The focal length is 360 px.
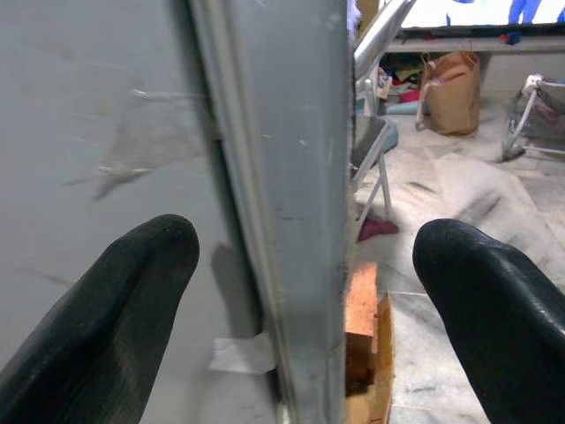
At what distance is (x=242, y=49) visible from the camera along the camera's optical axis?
0.083 meters

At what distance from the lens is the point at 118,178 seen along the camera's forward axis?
0.113m

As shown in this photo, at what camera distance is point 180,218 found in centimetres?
9.0

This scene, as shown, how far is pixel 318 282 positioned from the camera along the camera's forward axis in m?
0.141

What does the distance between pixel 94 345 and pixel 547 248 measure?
1388 mm

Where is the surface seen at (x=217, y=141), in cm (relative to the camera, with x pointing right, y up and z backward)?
(-2.0, 2.1, -10.5)

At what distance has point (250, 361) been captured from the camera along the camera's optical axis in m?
0.187

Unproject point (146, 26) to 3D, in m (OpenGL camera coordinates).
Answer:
(-0.034, 0.045, -0.086)

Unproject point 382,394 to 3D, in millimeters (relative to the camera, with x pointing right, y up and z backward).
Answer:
(210, -397, -776)

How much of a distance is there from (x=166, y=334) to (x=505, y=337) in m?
0.069

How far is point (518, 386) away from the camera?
6.2 centimetres

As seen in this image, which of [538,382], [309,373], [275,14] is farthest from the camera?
[309,373]

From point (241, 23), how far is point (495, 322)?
81mm

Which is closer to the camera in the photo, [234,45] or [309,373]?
[234,45]

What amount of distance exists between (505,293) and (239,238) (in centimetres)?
8.2

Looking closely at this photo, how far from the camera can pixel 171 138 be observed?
4.16 inches

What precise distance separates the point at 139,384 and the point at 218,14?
0.258 feet

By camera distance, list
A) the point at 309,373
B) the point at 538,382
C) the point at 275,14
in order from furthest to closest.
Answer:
the point at 309,373 → the point at 275,14 → the point at 538,382

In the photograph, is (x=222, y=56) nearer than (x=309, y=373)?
Yes

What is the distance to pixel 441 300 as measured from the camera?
8.9 centimetres

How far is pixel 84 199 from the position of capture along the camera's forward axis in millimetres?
116

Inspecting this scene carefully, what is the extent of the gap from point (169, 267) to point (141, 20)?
59 millimetres

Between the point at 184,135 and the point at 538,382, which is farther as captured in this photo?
the point at 184,135
